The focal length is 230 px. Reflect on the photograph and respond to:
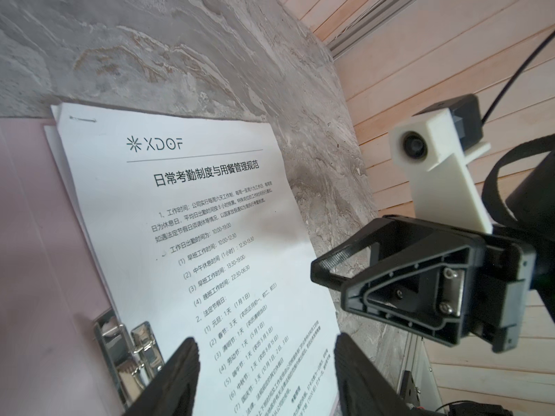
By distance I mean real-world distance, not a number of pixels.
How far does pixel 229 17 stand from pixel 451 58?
545mm

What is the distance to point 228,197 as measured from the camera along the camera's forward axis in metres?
0.21

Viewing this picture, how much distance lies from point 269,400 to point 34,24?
292mm

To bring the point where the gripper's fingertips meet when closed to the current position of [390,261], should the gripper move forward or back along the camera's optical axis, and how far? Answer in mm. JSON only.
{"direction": "forward", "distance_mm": 53}

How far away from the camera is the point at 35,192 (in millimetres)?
112

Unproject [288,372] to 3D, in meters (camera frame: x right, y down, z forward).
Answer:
(0.009, 0.145, 0.216)

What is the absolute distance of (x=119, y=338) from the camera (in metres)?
0.12

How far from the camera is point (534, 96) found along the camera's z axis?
0.51 m

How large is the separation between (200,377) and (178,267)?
0.229 feet

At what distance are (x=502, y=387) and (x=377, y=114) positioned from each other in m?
0.72

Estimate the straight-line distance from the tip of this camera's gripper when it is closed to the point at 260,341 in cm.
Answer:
12.2

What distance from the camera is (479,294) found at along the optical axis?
0.15 meters

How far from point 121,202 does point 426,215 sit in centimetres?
22.2

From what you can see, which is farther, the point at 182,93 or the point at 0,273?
the point at 182,93

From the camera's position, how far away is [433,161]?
0.510 feet

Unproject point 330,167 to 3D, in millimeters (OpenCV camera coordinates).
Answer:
(95, -68, 434)

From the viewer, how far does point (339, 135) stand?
527mm

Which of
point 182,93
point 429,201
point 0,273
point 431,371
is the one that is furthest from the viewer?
point 431,371

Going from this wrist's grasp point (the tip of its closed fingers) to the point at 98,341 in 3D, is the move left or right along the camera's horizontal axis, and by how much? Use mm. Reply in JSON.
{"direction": "left", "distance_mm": 88}

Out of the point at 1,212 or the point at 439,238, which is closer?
the point at 1,212

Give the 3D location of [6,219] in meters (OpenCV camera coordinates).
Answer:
(-0.126, 0.005, 0.102)

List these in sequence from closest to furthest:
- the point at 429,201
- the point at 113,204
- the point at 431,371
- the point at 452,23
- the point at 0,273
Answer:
the point at 0,273 → the point at 113,204 → the point at 429,201 → the point at 452,23 → the point at 431,371

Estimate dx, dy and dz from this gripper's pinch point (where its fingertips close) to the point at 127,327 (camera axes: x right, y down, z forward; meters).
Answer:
(-0.080, 0.010, 0.034)

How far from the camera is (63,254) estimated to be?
4.49 inches

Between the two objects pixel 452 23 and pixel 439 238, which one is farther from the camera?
pixel 452 23

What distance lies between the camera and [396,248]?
19.6cm

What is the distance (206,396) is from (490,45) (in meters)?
0.77
